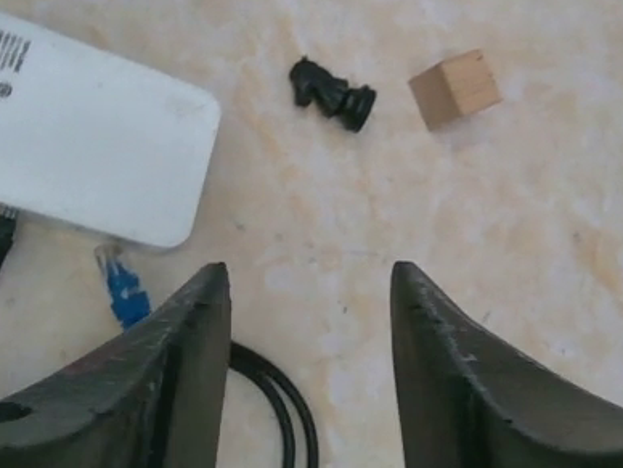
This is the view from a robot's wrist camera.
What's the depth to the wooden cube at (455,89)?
The camera is 13.6 inches from the wooden cube at (455,89).
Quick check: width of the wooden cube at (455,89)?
It's about 1.6 inches across.
